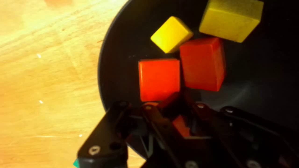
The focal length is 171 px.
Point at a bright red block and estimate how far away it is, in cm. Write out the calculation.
Pixel: (160, 80)
Endpoints: (139, 80), (179, 79)
Size in pixels = sqrt((179 - 139)**2 + (80 - 79)**2) = 40 px
True size ~ 3.5 cm
Distance = focal length * true size / size in pixels = 171 * 3.5 / 40 = 15.0 cm
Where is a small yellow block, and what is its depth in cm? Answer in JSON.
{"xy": [170, 35], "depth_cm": 13.9}
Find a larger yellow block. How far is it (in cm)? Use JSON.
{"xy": [230, 22], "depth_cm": 12.4}
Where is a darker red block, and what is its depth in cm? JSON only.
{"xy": [201, 65], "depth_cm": 14.2}
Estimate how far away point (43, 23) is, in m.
0.201
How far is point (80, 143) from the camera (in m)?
0.272
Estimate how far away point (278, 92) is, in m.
0.158
